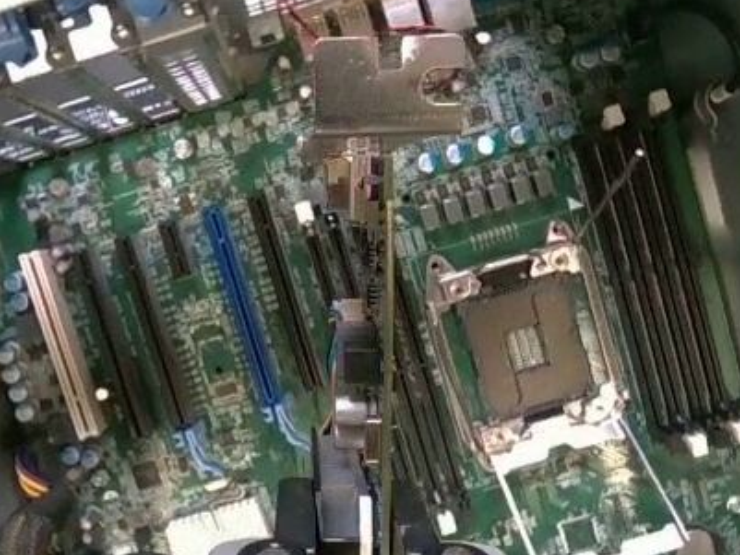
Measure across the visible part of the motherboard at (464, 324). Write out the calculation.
Real size ≈ 31.9 cm
Opposite edges: (21, 441), (711, 259)
Size in pixels = sqrt((711 - 21)^2 + (441 - 259)^2) = 714 px
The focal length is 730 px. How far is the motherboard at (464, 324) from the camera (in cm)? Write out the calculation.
Depth = focal length * real size / size in pixels = 730 * 31.9 / 714 = 32.6 cm
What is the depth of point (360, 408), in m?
0.149
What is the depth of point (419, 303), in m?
0.324
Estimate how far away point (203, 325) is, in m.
0.328
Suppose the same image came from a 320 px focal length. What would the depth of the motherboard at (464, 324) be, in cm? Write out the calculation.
Depth = focal length * real size / size in pixels = 320 * 31.9 / 714 = 14.3 cm
